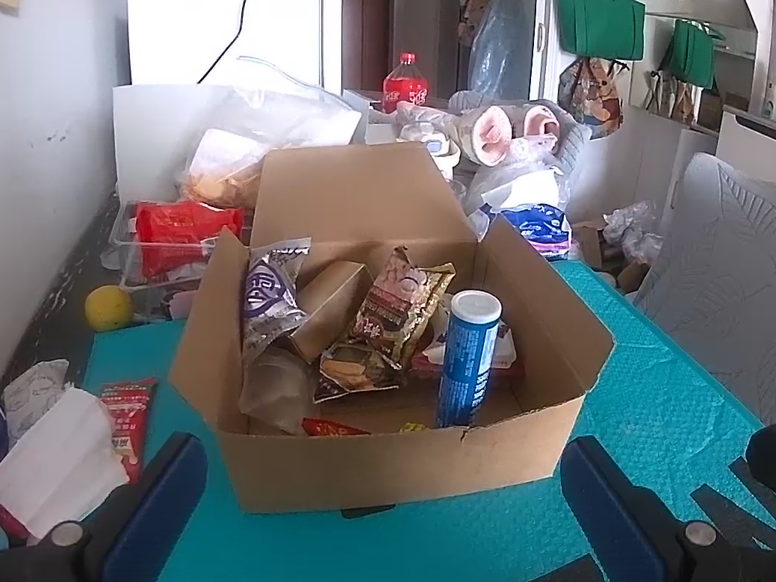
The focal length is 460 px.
breadth of the cardboard box at (337, 291)	0.051m.
distance the yellow ball at (109, 305) to the cardboard box at (337, 291)	0.262m.
